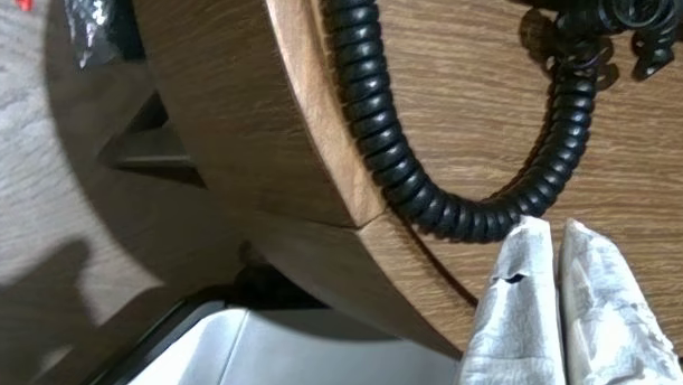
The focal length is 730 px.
From the look of it, the spot at pixel 347,118 is 9.1 in from the camera.
Out of the spot at pixel 38,160 and the spot at pixel 337,329, closest to the camera is the spot at pixel 337,329.
Seen from the camera, the spot at pixel 291,382 lies at a depth of 23.4 in.
From the viewpoint of this photo, the spot at pixel 259,167 is 10.9 in away.
The camera sees the spot at pixel 533,268 at a depth of 4.3 in.
The distance from the camera to the spot at pixel 487,196 comes out to 10.3 in.
The direct distance between the spot at pixel 533,268 and the spot at pixel 38,160 works out to 29.1 in.
